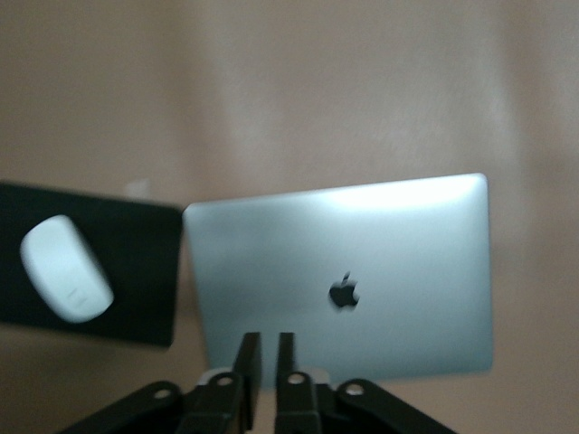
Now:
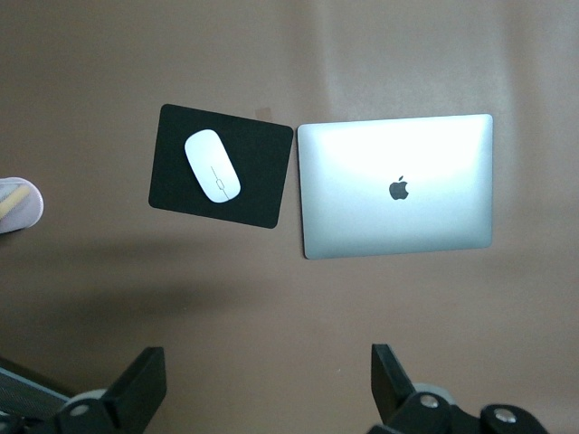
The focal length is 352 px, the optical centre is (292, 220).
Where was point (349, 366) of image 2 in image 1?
out of view
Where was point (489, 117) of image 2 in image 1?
[482, 177]
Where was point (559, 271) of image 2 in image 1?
out of view
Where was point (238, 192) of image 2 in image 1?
[107, 305]
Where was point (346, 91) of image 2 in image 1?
[255, 150]
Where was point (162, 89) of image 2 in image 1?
out of view
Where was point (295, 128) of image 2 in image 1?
[183, 210]
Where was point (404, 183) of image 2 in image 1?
[351, 287]
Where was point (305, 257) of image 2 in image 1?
hidden
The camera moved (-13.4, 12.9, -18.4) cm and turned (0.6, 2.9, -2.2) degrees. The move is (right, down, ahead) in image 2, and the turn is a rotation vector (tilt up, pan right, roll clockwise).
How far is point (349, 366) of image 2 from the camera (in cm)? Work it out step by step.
Same point in image 1: out of view, so can't triangulate
Depth ≈ 59.1 cm
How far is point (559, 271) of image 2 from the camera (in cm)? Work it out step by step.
Same point in image 1: out of view, so can't triangulate
Depth ≈ 57.4 cm
